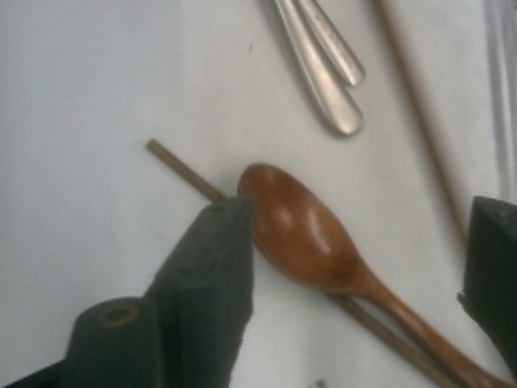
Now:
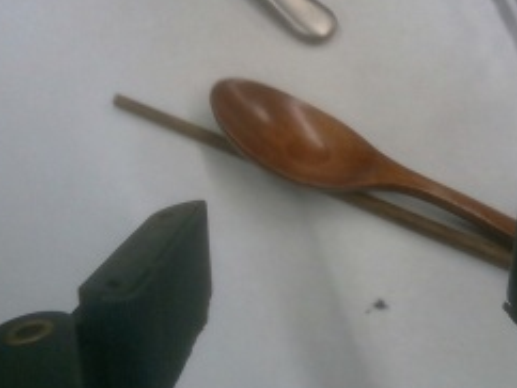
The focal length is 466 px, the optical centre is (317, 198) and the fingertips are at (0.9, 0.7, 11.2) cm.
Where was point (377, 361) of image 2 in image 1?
out of view
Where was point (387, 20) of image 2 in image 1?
[405, 131]
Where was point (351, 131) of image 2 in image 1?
[344, 231]
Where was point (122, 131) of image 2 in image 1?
[147, 173]
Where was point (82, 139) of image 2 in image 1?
[108, 172]
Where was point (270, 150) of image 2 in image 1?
[277, 239]
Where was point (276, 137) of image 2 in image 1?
[286, 227]
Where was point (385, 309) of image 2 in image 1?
out of view
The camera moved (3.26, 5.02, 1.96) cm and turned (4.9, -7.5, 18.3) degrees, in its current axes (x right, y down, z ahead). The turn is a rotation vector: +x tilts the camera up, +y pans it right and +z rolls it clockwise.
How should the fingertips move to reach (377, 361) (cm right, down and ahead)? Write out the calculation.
Same point in image 1: out of view, so can't triangulate
Depth: about 16.7 cm
Right of the camera = (x - centre x) * depth / focal length = (377 - 317) * 16.7 / 466 = 2.2 cm
Down from the camera = (y - centre y) * depth / focal length = (361 - 198) * 16.7 / 466 = 5.8 cm
Offset = (right, down, depth) - fingertips = (2.2, 5.8, 16.7) - (0.9, 0.7, 11.2) = (1.3, 5.1, 5.5) cm
If I closed now, would that point be between the fingertips? no
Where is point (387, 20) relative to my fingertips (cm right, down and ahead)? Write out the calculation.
Same point in image 1: (405, 131)
Lens distortion: small
Corrected for the turn = (405, 131) rotated by (-4.9, 7.5, -18.3) degrees = (448, 135)
Disparity in y = 135 - 20 = 115 px
Pixels from centre = 135 - 198 = -63 px
Depth = (focal length * move down - pixels from centre * move ahead) / disparity = (466 * 5.02 - (-63) * 1.96) / 115 = (2339.32 - (-123.48)) / 115 = 2462.8 / 115 = 21.4 cm
Right of the camera = (x - centre x) * depth / focal length = (387 - 317) * 21.4 / 466 = 3.2 cm
Down from the camera = (y - centre y) * depth / focal length = (20 - 198) * 21.4 / 466 = -8.2 cm
Offset = (right, down, depth) - fingertips = (3.2, -8.2, 21.4) - (0.9, 0.7, 11.2) = (2.3, -8.9, 10.2) cm
If I closed now, would that point be between the fingertips? no
